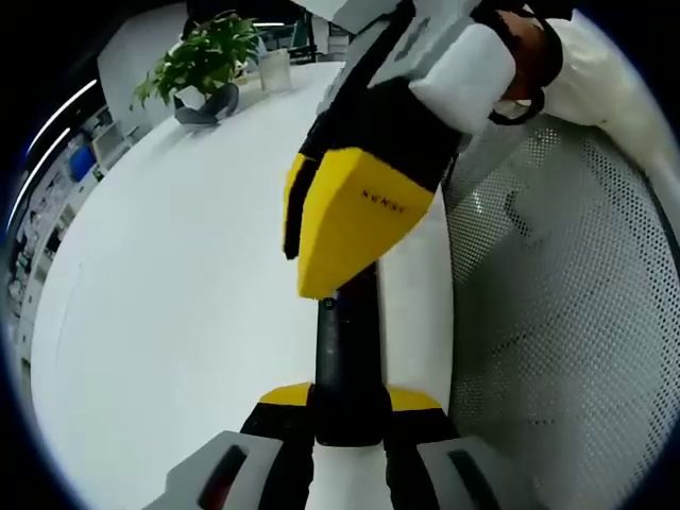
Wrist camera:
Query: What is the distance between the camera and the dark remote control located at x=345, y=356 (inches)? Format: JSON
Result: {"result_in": 4.7}
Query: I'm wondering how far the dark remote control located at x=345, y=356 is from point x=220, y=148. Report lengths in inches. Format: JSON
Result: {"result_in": 14.7}
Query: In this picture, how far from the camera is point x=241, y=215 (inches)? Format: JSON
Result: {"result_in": 7.9}
